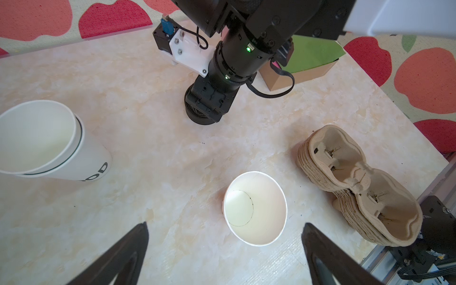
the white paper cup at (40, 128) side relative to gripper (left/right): left
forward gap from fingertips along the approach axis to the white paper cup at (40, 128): 0.15 metres
